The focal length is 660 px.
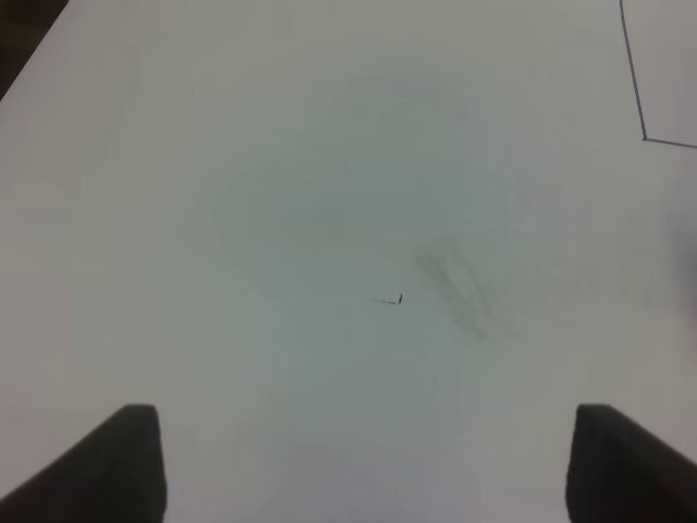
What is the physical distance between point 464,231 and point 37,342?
0.868 ft

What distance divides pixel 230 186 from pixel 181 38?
15.7 cm

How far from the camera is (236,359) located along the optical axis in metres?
0.374

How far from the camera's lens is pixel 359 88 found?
0.504 meters

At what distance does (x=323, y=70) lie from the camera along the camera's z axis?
513 millimetres

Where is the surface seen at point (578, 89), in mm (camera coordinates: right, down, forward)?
(179, -130, 516)

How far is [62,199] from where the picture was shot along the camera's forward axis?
0.429m

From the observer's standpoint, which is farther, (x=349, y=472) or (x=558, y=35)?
(x=558, y=35)

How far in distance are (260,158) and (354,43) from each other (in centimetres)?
14.3

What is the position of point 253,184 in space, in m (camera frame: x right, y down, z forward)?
(-0.063, -0.049, 0.446)

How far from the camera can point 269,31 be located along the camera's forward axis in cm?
53.5

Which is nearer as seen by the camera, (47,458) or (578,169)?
(47,458)

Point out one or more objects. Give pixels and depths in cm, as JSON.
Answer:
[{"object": "drawn rectangle", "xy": [669, 87], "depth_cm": 52.3}]

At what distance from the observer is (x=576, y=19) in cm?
56.6

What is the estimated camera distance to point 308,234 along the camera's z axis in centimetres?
42.5

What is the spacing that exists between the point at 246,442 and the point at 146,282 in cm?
11.7

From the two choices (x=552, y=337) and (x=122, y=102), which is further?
(x=122, y=102)

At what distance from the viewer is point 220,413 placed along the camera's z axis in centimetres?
35.6
